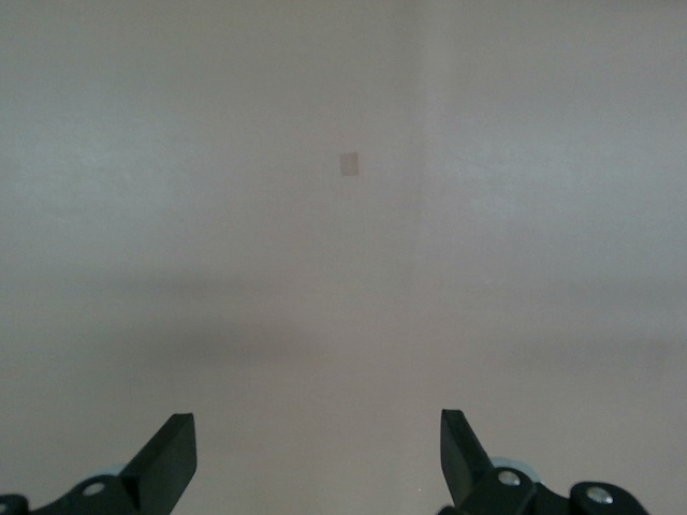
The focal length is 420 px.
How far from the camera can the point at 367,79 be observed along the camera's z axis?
0.534 m

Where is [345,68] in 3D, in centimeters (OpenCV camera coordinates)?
(-0.2, -24.9, 53.2)

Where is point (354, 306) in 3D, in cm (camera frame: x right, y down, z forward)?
(1.1, 6.0, 56.8)

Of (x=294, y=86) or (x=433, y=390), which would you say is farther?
(x=433, y=390)

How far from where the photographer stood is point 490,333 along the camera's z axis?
1.880ft

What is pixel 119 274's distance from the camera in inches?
22.11

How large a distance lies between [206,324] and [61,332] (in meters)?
0.202

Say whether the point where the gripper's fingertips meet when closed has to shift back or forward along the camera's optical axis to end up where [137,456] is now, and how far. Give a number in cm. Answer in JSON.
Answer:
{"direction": "back", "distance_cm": 4.7}

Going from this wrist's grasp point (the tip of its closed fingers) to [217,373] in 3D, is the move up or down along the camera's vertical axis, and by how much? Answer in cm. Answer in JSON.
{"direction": "down", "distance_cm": 9.4}

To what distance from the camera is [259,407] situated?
584 millimetres

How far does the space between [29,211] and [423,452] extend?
63.4 centimetres

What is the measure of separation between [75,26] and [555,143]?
63.6 centimetres

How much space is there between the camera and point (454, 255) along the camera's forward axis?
1.838 feet

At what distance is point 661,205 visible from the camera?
553 mm

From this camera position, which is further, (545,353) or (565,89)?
(545,353)

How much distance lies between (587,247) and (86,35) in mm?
712

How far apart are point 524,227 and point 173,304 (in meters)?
0.486

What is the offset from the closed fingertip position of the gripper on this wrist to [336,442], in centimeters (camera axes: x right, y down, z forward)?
(-0.4, 19.5, 42.6)

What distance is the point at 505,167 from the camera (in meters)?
0.547

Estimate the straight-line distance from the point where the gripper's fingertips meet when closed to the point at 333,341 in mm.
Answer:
412

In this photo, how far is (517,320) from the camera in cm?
57.1

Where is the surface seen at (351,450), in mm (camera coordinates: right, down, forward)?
(7, 269, 592)

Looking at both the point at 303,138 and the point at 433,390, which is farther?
the point at 433,390

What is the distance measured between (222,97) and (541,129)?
0.418 m

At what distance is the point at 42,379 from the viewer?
57.8 centimetres
